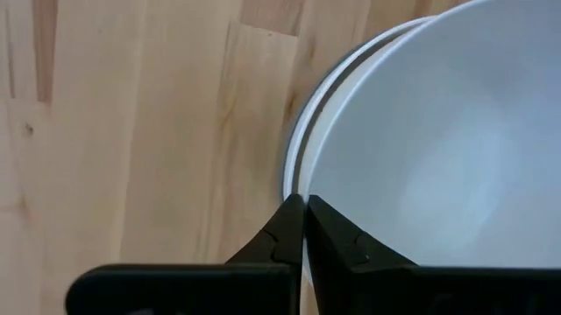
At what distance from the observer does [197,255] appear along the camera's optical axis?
0.630 ft

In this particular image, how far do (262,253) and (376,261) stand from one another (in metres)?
0.025

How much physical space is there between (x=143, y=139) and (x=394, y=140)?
14.1 cm

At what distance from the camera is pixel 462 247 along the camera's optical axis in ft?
0.485

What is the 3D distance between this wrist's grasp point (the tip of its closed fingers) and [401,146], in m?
0.055

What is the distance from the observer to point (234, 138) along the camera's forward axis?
18.2cm

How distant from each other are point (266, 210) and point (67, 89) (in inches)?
5.41

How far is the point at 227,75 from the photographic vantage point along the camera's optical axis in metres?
0.173

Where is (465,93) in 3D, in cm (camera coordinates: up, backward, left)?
(3.0, -12.8, -8.3)

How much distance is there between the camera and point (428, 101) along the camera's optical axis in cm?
12.5

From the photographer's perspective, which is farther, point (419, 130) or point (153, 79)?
point (153, 79)

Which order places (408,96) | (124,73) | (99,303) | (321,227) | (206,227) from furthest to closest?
(206,227), (124,73), (408,96), (321,227), (99,303)

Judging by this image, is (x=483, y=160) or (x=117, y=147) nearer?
(x=483, y=160)

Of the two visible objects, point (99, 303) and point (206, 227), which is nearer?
point (99, 303)

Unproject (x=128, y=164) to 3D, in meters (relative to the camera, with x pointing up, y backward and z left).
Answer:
(-0.003, -0.171, 0.093)

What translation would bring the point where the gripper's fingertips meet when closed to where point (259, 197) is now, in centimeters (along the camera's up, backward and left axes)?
(-0.7, -8.4, 2.6)

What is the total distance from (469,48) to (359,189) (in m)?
0.074

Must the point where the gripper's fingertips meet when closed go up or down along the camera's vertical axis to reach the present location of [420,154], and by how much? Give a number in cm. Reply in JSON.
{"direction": "up", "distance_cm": 2.1}

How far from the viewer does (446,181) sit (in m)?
0.141

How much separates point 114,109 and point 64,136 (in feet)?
0.103

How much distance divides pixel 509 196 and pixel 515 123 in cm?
3.8

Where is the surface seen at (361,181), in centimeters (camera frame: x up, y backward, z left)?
(-1.0, -12.6, -3.5)

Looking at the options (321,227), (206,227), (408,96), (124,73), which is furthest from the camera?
(206,227)

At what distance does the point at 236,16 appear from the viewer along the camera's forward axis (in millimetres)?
168

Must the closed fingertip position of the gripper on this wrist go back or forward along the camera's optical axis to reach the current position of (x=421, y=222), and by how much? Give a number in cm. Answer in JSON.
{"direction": "forward", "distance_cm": 3.3}

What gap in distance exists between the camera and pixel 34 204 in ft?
0.538

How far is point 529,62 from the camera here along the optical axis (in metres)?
0.123
